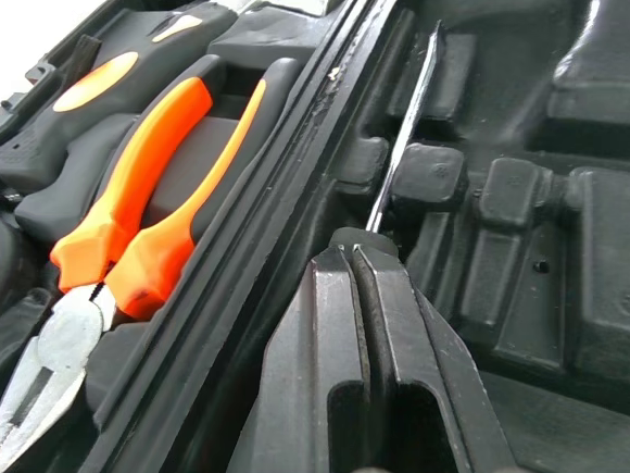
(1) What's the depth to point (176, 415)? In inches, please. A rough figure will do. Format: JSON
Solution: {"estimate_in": 3}
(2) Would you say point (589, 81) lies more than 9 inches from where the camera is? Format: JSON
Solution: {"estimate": false}
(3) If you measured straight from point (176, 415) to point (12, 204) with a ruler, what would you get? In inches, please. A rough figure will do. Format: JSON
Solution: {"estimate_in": 5}
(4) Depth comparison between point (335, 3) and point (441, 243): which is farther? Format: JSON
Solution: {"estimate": "point (335, 3)"}
